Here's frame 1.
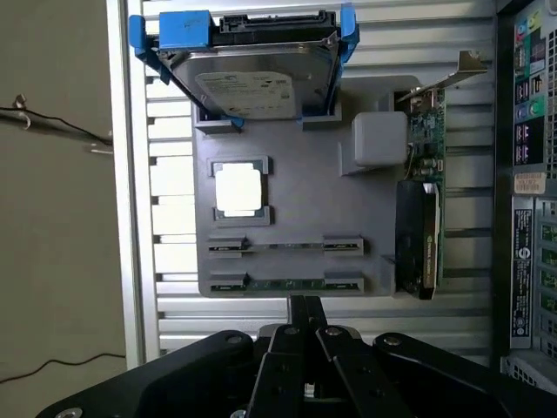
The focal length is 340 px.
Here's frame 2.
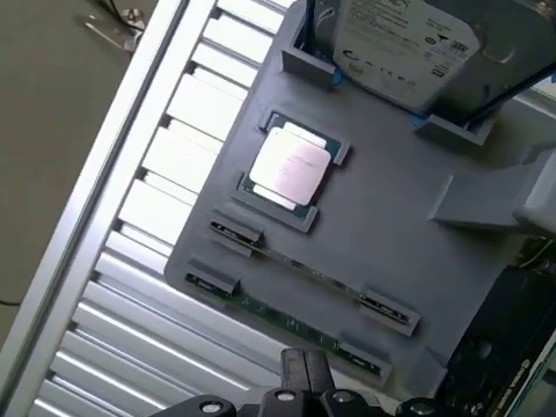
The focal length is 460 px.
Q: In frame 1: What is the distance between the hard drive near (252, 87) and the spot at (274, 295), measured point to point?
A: 0.204 metres
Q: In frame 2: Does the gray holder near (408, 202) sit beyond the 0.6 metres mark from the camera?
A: Nope
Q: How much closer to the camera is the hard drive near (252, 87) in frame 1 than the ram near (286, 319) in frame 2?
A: 0.059 metres
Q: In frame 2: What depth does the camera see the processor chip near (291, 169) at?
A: 0.288 metres
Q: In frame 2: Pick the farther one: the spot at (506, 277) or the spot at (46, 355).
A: The spot at (46, 355)
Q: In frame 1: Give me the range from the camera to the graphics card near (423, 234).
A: 0.253 metres
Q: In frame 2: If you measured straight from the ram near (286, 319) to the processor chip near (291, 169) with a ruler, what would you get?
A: 0.096 metres
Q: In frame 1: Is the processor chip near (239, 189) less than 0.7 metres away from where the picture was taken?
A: Yep
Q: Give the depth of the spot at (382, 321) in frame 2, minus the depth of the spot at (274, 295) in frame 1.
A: -0.066 metres
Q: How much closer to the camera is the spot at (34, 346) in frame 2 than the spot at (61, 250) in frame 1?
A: 1.013 metres
